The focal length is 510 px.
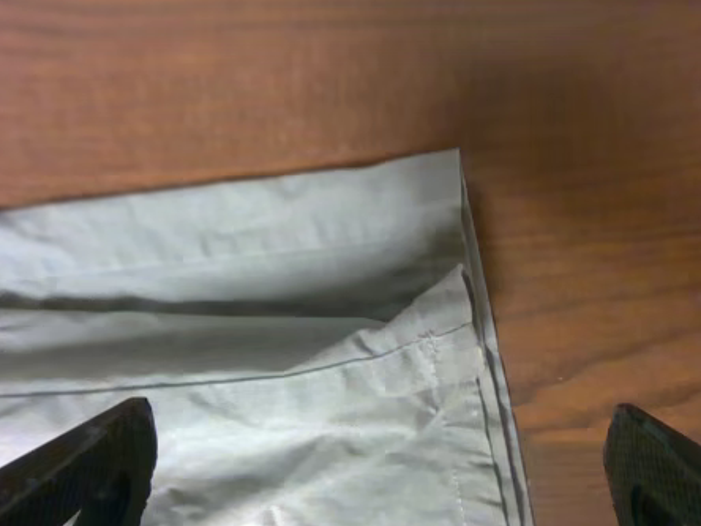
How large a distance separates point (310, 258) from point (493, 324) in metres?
0.088

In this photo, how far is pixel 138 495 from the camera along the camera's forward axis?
10.1cm

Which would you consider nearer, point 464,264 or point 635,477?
point 635,477

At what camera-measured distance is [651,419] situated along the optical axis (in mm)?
88

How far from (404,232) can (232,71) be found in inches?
4.49

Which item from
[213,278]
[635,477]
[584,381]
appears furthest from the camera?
[213,278]

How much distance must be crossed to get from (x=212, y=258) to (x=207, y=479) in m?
0.102

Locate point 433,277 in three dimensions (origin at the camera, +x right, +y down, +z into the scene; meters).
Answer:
(0.038, 0.006, 0.229)

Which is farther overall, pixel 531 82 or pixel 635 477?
pixel 531 82

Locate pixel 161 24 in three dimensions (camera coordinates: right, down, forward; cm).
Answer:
(-9.3, -11.8, 25.5)

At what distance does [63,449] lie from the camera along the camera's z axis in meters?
0.079

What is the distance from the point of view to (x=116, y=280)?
252 mm

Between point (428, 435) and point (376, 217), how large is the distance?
0.329 feet

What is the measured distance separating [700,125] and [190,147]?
0.766 feet

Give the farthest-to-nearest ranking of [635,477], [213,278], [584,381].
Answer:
1. [213,278]
2. [584,381]
3. [635,477]

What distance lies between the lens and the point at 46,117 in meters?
0.262

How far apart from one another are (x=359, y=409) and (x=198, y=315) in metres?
0.087

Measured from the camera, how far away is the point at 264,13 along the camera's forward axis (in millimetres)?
247

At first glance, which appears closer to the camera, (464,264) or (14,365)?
(464,264)

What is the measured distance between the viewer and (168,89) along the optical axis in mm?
253

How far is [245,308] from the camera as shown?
24.2cm

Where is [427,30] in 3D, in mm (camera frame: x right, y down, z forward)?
(36, -108, 235)

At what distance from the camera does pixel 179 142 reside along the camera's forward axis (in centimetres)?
25.1
